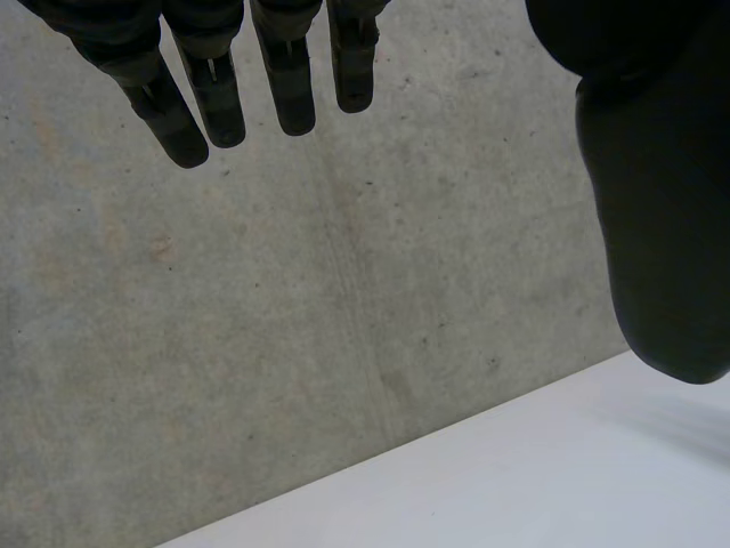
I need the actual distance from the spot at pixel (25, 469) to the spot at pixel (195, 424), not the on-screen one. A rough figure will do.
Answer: From the spot at pixel (25, 469) to the spot at pixel (195, 424) it is 22 cm.
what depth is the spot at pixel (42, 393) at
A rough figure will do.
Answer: The depth at the spot at pixel (42, 393) is 60 cm.
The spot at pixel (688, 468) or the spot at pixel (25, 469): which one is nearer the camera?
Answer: Looking at the spot at pixel (688, 468) and the spot at pixel (25, 469), the camera sits closer to the spot at pixel (688, 468).
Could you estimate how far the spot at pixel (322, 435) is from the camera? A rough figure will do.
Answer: The distance from the camera to the spot at pixel (322, 435) is 70 cm.
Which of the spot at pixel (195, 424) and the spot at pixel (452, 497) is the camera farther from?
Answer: Out of the spot at pixel (195, 424) and the spot at pixel (452, 497), the one further from the camera is the spot at pixel (195, 424).
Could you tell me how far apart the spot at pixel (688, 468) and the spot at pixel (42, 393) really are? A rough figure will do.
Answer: The spot at pixel (42, 393) lies at a distance from the spot at pixel (688, 468) of about 80 cm.
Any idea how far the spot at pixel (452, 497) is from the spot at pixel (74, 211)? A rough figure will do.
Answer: A string stretched from the spot at pixel (452, 497) to the spot at pixel (74, 211) would measure 62 cm.
